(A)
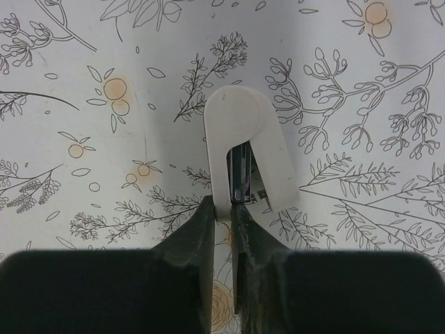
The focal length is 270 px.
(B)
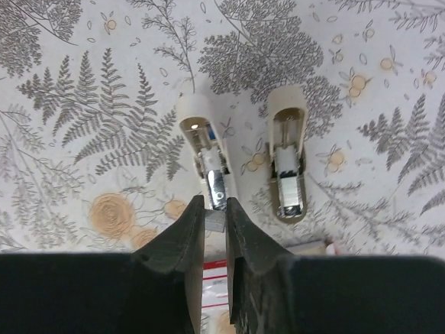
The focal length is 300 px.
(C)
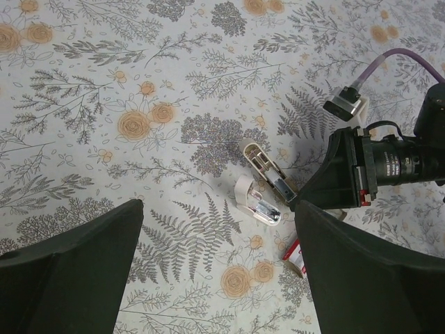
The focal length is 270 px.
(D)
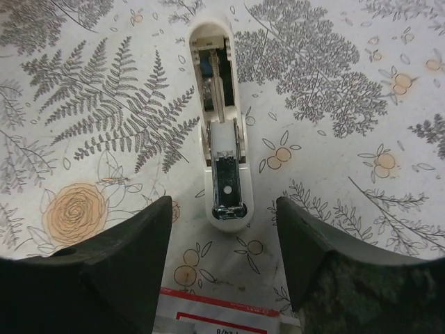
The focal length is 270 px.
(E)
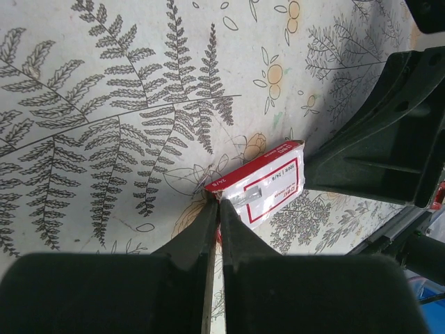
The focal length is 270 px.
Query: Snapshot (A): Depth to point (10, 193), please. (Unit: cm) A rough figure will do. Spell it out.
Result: sixteen centimetres
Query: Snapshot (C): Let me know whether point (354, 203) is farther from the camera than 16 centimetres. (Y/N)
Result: Y
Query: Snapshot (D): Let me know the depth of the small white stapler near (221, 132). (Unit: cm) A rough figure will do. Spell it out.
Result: fifteen centimetres
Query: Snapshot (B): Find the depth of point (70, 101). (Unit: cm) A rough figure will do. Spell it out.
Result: twenty-five centimetres
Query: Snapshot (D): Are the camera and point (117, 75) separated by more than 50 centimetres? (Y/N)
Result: N
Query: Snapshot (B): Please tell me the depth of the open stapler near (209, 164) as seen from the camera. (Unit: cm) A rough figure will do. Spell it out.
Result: twenty-two centimetres
